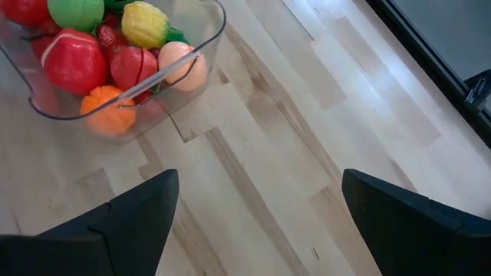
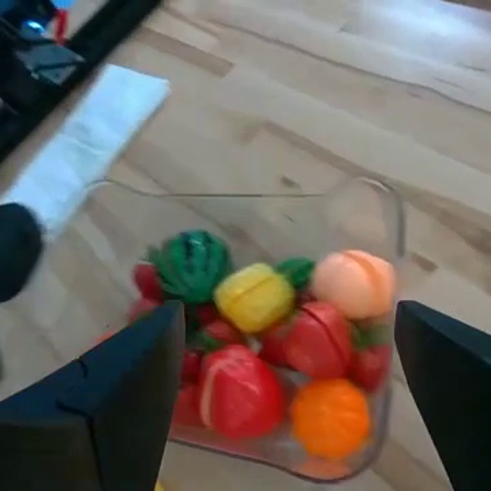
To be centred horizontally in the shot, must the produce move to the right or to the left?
Left
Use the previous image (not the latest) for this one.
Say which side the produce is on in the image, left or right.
Left
